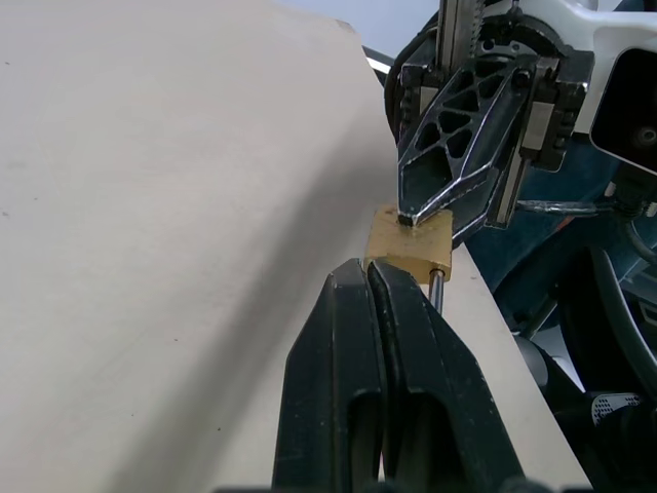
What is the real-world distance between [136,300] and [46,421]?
2.42 inches

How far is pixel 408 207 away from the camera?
0.109m

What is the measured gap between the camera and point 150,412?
0.164 meters

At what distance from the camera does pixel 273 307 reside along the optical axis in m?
0.221

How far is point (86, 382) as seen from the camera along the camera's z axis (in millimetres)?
164

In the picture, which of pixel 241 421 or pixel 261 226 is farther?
pixel 261 226

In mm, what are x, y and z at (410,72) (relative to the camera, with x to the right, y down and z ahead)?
(30, -65, 148)

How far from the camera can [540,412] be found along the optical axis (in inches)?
9.37

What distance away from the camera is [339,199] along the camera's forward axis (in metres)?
0.306

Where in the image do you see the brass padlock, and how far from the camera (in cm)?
(408,243), 10.7 cm

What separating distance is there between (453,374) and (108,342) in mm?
165

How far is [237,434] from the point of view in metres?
0.171

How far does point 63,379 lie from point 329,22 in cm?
58.6

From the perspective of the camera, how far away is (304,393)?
61 mm

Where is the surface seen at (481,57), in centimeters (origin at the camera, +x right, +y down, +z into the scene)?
(5.3, -6.6, 13.8)

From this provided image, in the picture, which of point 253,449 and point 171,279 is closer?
point 253,449

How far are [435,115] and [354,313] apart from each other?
0.077m

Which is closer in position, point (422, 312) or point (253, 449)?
point (422, 312)
